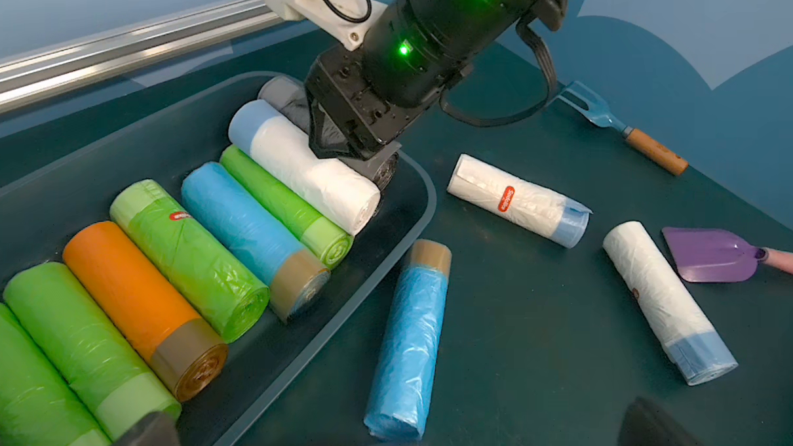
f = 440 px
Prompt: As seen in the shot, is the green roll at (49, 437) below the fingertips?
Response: Yes

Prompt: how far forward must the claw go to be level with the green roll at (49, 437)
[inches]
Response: 3.8

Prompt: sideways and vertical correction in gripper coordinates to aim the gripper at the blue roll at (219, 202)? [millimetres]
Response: 144 left / 105 down

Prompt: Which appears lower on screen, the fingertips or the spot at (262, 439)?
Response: The spot at (262, 439)

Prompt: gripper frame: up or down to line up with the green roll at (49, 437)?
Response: down

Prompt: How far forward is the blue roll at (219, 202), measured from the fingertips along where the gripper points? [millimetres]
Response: 253

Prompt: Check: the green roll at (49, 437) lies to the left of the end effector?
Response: Yes

